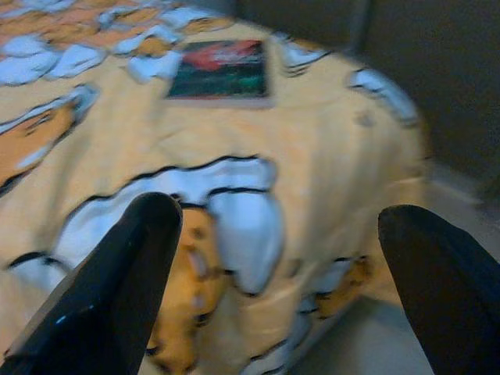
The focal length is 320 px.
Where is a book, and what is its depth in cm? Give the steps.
Location: (220, 70)
Edge pixels: (176, 73), (266, 73)
Span in pixels = 266 − 176 = 90 px
Actual span ≈ 13.2 cm
Distance from the camera = focal length × actual span / span in pixels = 320 × 13.2 / 90 = 46.9 cm
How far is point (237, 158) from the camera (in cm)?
35.6
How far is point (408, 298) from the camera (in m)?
0.086
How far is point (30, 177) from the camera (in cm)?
30.8
